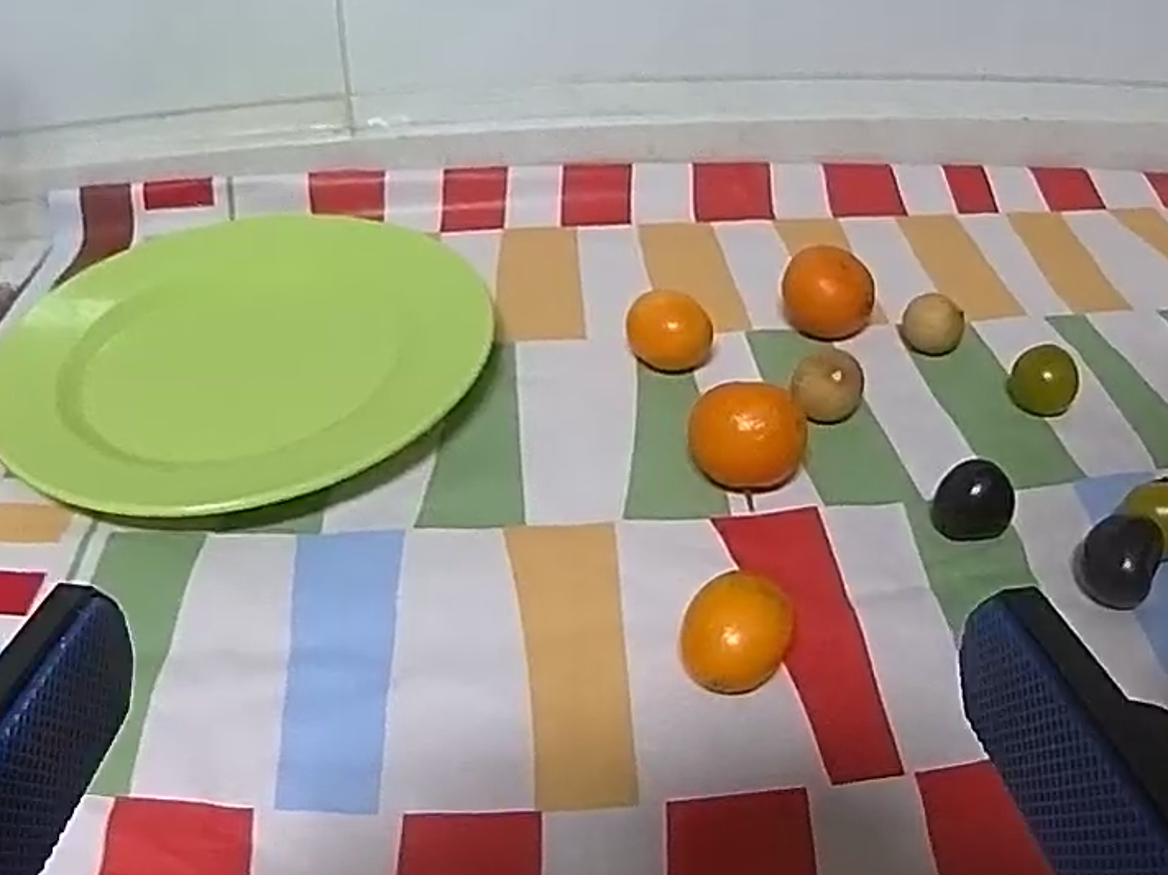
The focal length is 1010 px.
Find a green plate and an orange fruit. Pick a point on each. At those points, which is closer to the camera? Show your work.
Green plate: at (232, 366), depth ~ 41.0 cm
Orange fruit: at (743, 434), depth ~ 32.7 cm
Depths: 32.7 < 41.0
Closer to the camera: orange fruit
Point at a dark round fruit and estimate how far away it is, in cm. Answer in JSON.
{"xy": [971, 508], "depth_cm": 30.6}
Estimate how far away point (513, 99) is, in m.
0.542
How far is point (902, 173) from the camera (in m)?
0.547
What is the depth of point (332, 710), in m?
0.266
